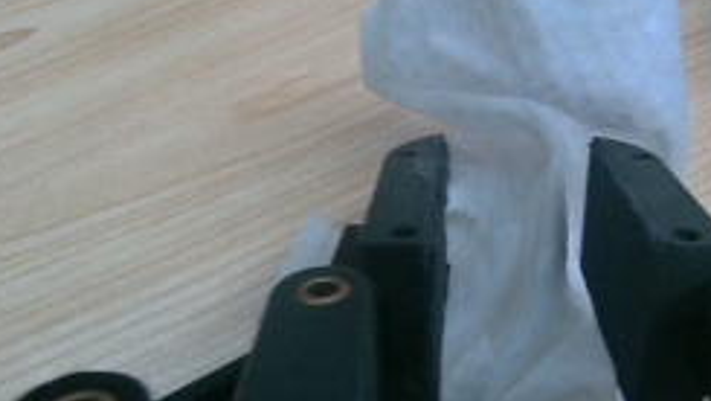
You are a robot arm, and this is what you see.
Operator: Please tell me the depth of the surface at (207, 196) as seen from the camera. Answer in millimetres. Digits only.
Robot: 145
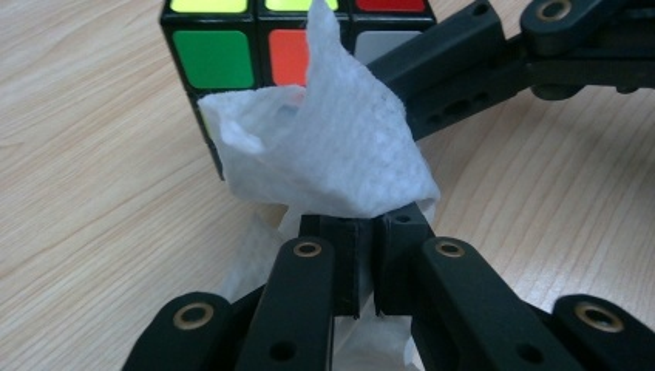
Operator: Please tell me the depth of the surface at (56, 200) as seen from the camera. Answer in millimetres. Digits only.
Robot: 145
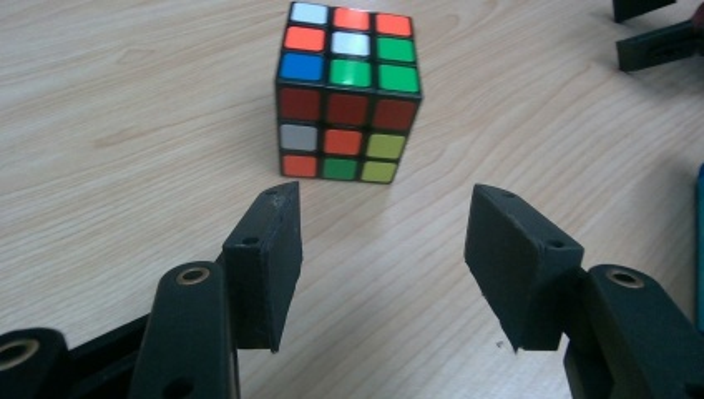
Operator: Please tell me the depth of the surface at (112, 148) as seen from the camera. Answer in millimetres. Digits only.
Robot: 172
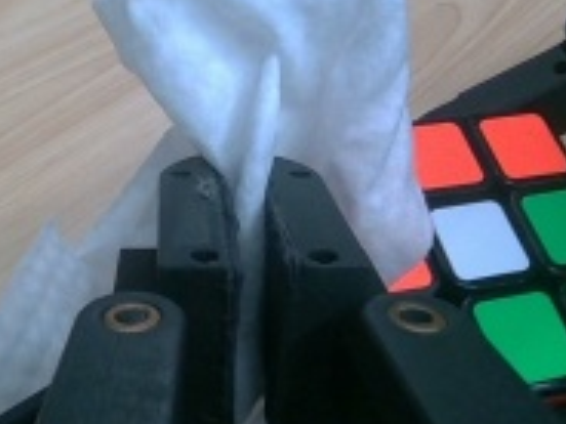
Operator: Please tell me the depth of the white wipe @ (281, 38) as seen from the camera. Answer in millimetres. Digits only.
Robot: 95
